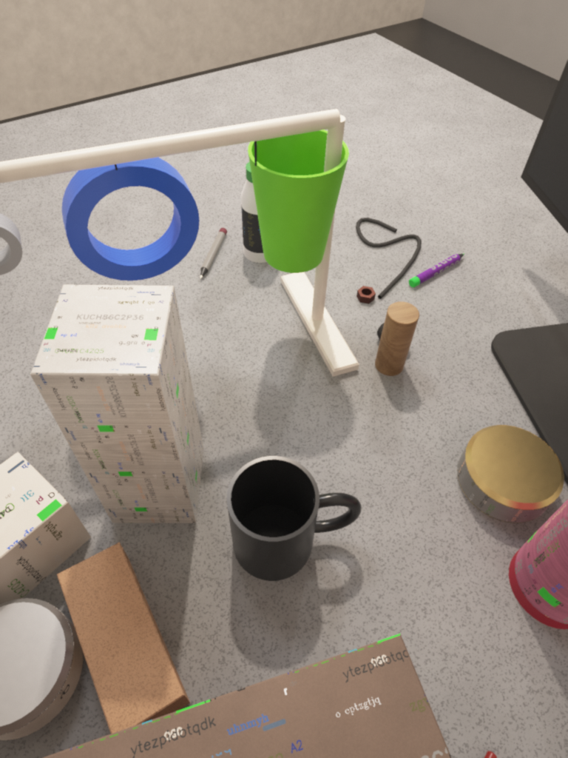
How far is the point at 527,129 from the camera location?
36.26 inches

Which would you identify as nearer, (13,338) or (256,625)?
(256,625)

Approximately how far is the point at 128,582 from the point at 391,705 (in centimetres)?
23.6

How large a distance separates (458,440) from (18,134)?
83.5 centimetres

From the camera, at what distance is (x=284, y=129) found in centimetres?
42.0

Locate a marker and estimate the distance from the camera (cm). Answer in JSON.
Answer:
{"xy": [435, 270], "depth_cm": 66.8}

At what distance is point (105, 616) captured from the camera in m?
0.385

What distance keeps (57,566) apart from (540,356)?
0.518 meters

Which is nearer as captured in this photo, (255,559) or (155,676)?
(155,676)

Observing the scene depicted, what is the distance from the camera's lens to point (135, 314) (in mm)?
335

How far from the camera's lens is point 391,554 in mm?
453

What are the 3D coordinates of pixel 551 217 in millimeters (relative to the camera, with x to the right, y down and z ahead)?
(380, -229, 761)

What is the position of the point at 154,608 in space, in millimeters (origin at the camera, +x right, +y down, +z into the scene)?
(-102, 181, 422)

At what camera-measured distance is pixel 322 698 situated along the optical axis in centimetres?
23.0

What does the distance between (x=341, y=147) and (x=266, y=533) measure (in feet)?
1.091

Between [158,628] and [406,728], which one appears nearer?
[406,728]

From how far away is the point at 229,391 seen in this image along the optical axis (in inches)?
21.91

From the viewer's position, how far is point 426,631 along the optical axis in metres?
0.416
